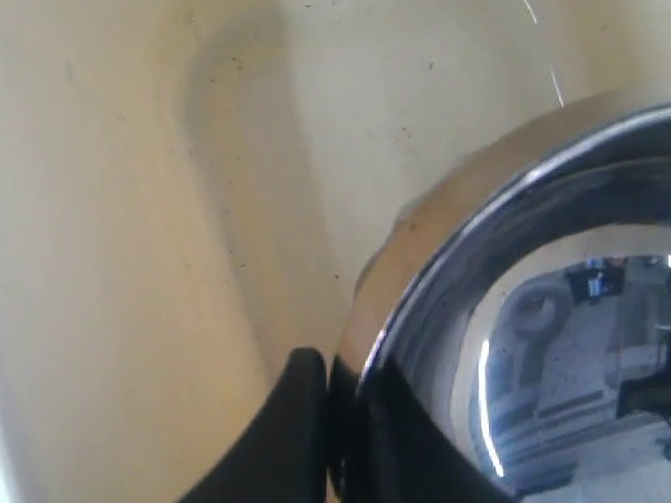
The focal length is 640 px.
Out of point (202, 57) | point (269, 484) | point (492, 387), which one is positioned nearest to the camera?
point (269, 484)

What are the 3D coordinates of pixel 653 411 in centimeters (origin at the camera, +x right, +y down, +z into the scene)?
(7.2, 3.6, 14.8)

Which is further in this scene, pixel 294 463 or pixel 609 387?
pixel 609 387

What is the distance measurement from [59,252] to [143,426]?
0.072 metres

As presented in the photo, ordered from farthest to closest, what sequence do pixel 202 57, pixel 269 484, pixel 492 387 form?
pixel 202 57 > pixel 492 387 > pixel 269 484

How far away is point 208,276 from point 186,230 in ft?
0.060

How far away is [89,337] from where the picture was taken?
0.789ft

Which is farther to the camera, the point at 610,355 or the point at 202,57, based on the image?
the point at 202,57

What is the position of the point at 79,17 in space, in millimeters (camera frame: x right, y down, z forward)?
(-97, -89, 242)

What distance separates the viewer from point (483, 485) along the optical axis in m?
0.075

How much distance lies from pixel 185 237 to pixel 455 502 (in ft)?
0.584

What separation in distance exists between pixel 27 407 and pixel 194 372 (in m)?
0.060

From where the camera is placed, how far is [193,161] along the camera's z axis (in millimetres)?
228

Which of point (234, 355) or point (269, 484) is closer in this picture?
point (269, 484)

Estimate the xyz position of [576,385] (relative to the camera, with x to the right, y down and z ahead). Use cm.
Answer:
(5.4, 3.0, 14.5)

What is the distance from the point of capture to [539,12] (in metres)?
0.237

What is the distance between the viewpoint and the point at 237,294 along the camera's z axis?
230 millimetres

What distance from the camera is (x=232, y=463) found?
0.261 feet

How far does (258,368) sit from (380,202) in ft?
0.247

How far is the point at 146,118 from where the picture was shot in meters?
0.243

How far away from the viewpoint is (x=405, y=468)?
7.9cm

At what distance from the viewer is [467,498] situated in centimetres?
7.2

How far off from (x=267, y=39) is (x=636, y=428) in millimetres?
173
